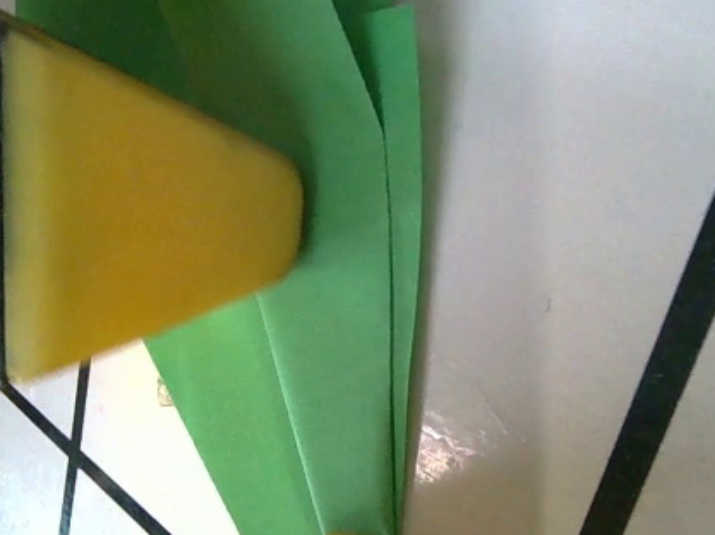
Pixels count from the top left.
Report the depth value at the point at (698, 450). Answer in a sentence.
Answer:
The point at (698, 450) sits 65 millimetres from the camera.
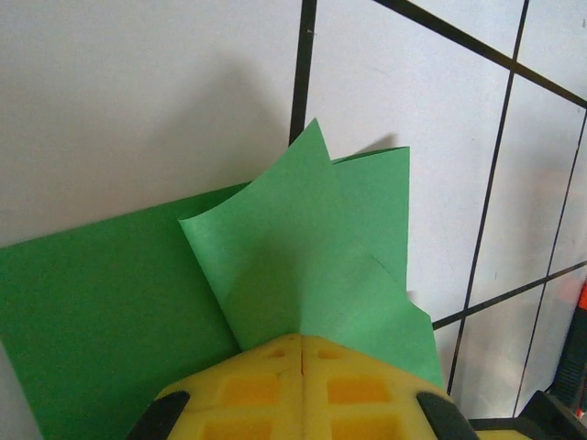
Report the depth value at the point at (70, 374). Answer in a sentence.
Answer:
The point at (70, 374) sits 61 millimetres from the camera.
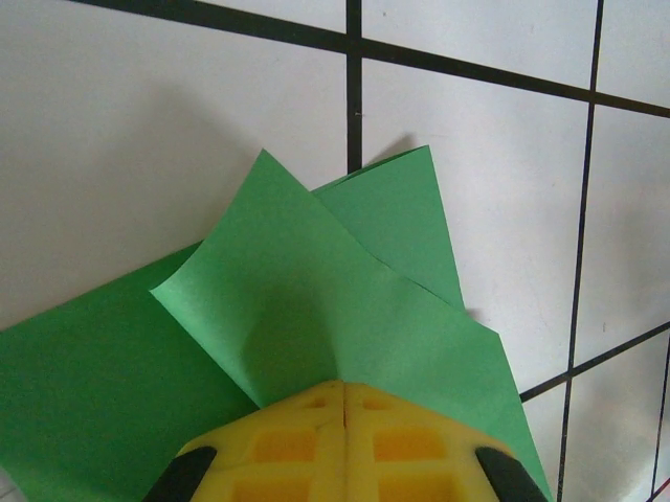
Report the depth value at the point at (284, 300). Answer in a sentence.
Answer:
The point at (284, 300) sits 79 millimetres from the camera.
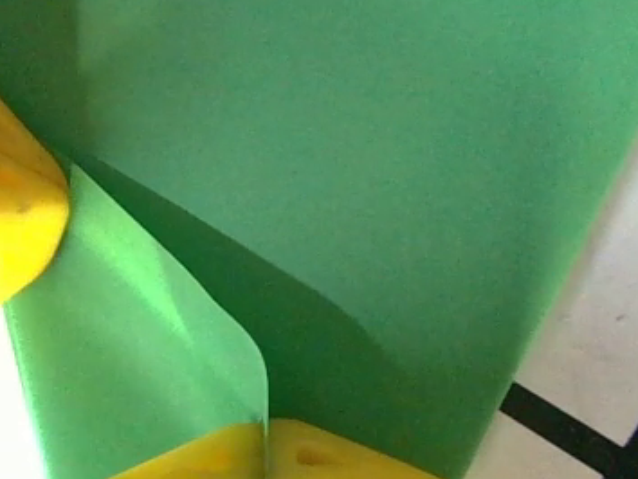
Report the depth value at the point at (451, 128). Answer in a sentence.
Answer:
The point at (451, 128) sits 87 millimetres from the camera.
